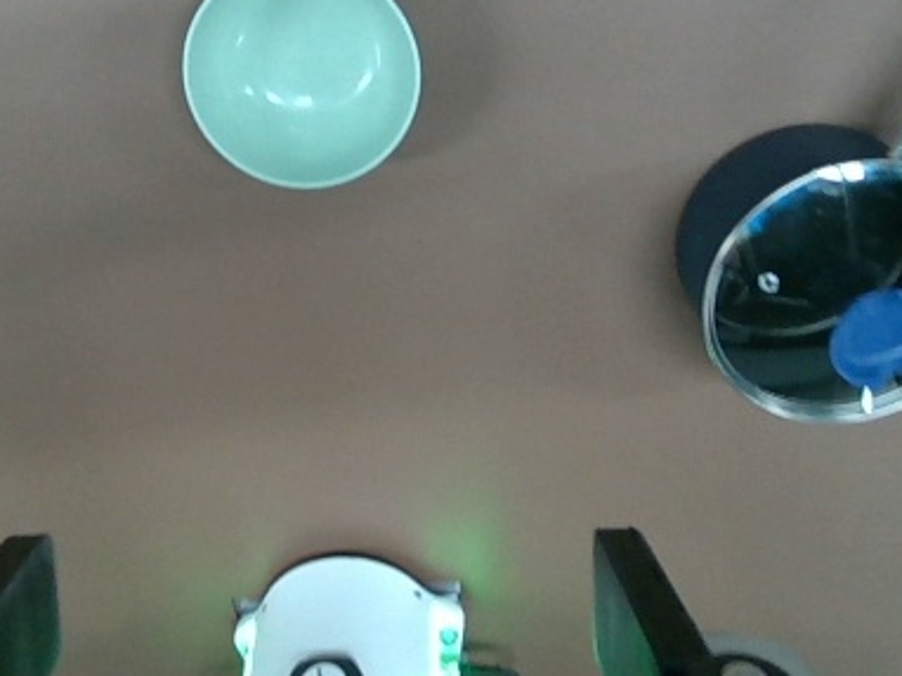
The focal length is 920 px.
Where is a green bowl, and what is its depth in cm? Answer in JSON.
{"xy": [301, 57], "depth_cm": 56.2}
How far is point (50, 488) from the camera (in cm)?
70.9
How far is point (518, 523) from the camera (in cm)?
70.7
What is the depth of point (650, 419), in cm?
66.3
